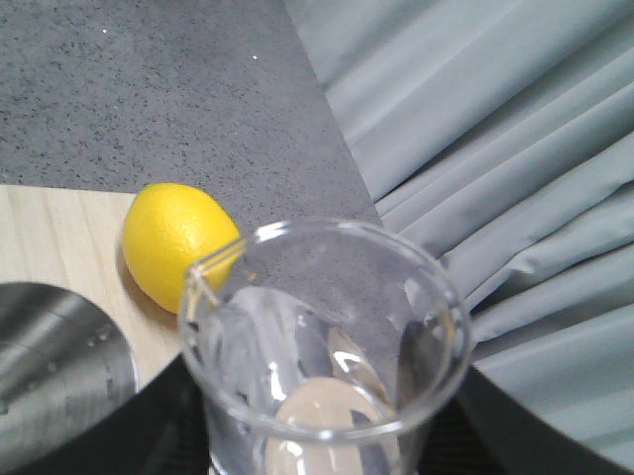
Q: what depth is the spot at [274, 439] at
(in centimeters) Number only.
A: 7.3
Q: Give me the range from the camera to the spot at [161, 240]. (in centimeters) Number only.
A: 26.9
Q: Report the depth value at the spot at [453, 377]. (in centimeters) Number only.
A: 7.8
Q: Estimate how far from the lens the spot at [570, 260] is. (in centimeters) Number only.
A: 49.2
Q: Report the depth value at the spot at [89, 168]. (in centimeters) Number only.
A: 34.3
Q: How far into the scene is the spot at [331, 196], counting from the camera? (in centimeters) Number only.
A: 57.9
